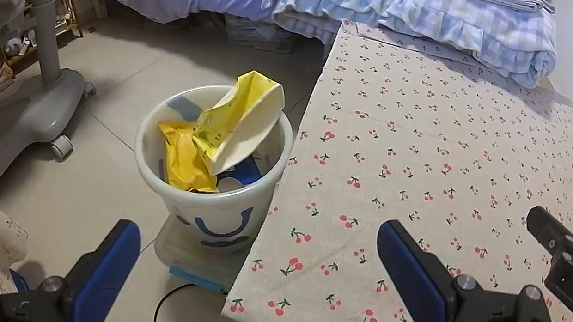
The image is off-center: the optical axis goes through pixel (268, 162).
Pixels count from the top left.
<question>How many cm is the yellow packet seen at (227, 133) from the camera along each axis? The axes are x right, y down, z forward; give signed x, y, z.</question>
<answer>(-3.7, -1.2, 34.0)</answer>
